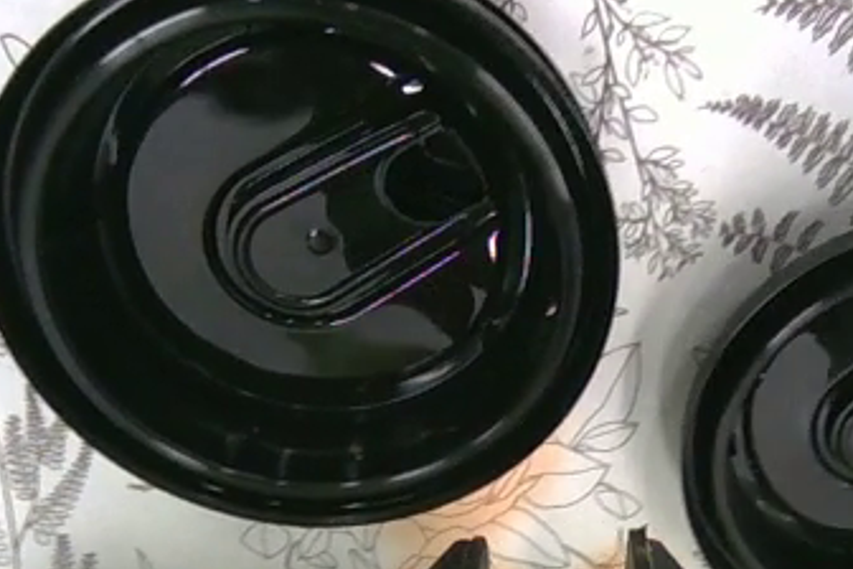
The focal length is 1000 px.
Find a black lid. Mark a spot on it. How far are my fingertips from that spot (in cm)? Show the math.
Where the fingertips would meet: at (555, 559), depth ≈ 14.9 cm
Black lid: at (295, 209), depth ≈ 15.4 cm
Ahead = object depth - fingertip depth = 15.4 - 14.9 = 0.5 cm
Right of the fingertips ≈ -4.0 cm
Down from the fingertips ≈ -5.3 cm
Straight-line distance = √(ahead² + right² + down²) = √(0.5² + (-4.0)² + (-5.3)²) = 6.7 cm
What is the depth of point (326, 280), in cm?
16.0
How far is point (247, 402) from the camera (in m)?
0.166
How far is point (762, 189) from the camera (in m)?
0.180
